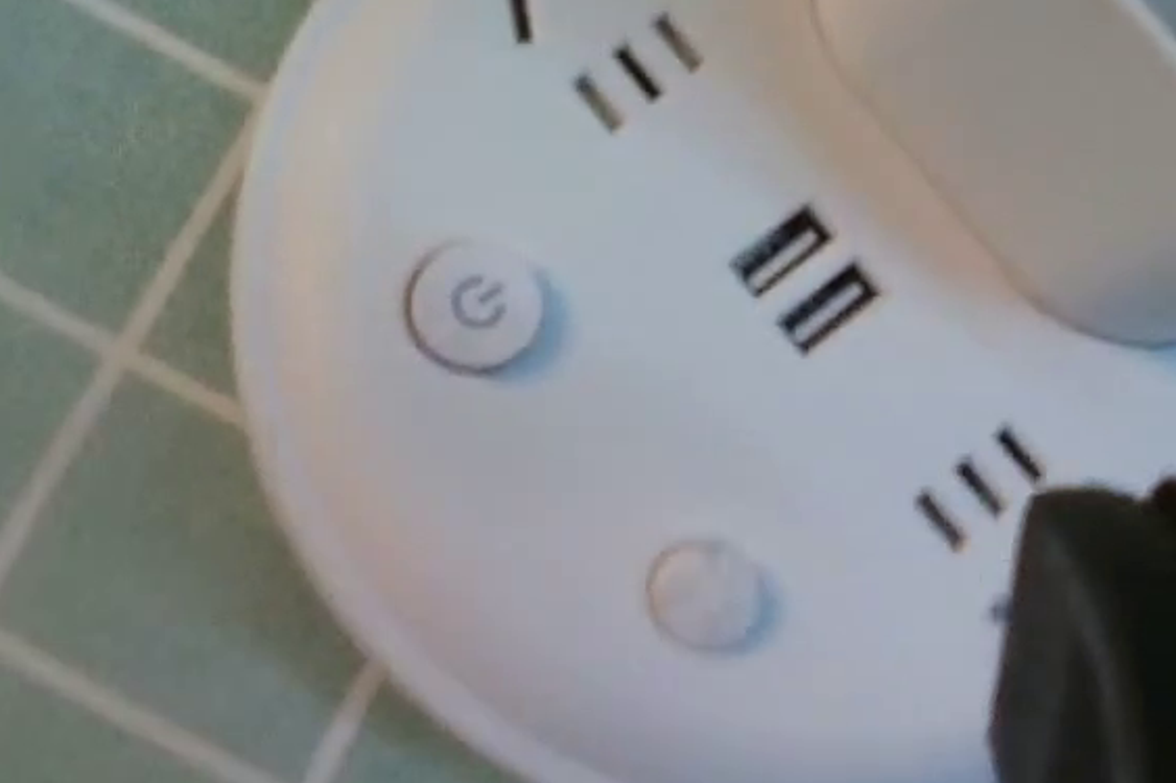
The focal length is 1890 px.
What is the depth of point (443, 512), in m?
0.210
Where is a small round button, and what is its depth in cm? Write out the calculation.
Location: (471, 303)
Endpoints: (411, 289), (539, 327)
Size in pixels = √((539 − 411)² + (327 − 289)²) = 134 px
Physical size ≈ 1.5 cm
Depth = focal length × physical size ÷ size in pixels = 1890 × 1.5 ÷ 134 = 21.2 cm
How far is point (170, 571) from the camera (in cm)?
23.6
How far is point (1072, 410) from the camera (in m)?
0.219
